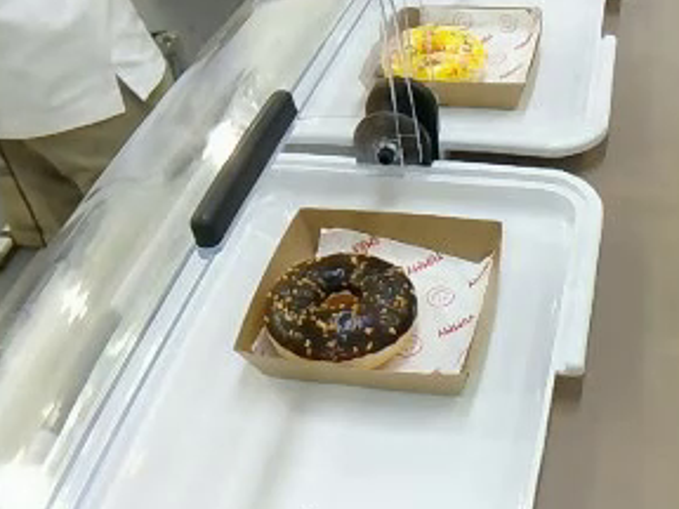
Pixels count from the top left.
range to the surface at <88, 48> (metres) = 1.057
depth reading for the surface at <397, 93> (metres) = 0.601
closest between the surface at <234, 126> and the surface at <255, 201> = surface at <234, 126>
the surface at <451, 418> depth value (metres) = 0.475
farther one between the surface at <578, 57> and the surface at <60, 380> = surface at <578, 57>
